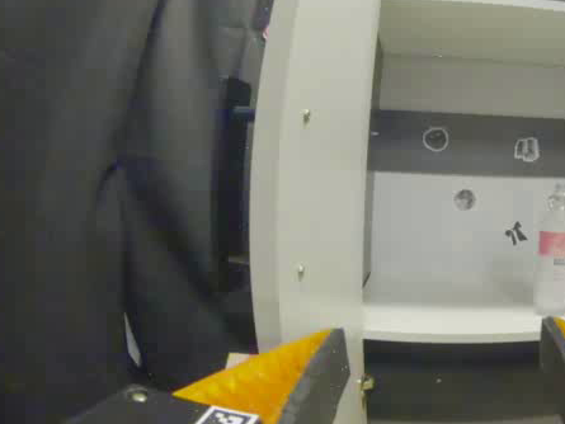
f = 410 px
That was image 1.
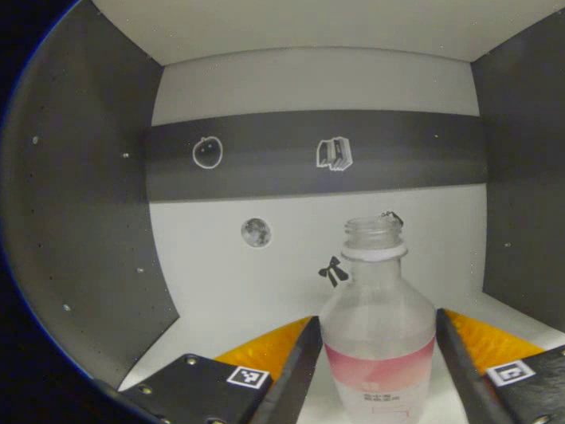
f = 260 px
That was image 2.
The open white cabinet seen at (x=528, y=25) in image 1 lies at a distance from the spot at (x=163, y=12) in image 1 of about 100.8 cm.
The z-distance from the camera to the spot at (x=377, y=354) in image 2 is 10.2 cm.
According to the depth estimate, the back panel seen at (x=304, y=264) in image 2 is 32.8 cm from the camera.
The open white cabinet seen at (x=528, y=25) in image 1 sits 41.9 cm from the camera.
